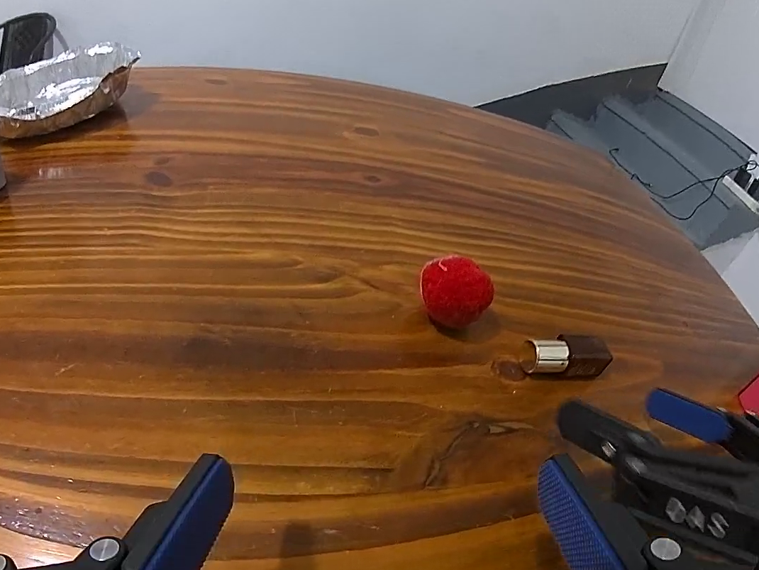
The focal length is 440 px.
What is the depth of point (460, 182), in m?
0.39
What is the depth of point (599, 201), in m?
0.48
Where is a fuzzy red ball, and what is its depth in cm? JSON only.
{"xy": [458, 289], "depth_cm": 22.1}
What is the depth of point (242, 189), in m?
0.29
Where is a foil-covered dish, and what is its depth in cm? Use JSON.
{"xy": [52, 94], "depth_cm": 35.5}
